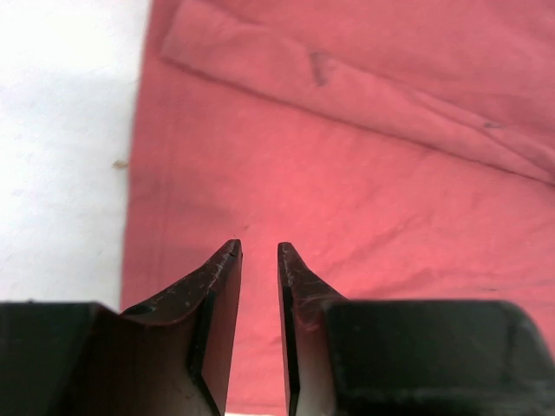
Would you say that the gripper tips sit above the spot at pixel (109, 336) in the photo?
yes

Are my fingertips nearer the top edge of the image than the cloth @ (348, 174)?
no

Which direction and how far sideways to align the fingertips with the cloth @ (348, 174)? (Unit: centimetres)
right: 5.3

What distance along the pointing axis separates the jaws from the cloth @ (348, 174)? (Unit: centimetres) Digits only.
6.9

